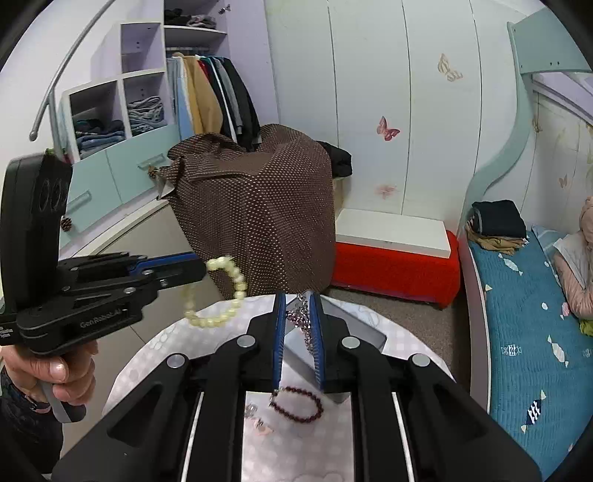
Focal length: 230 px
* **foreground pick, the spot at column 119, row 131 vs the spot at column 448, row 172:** The spot at column 119, row 131.
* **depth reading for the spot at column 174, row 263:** 6 inches.
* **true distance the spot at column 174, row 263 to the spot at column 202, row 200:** 27 inches.
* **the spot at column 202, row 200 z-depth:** 30 inches.
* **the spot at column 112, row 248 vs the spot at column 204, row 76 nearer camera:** The spot at column 112, row 248.
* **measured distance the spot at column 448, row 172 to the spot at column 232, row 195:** 43 inches.
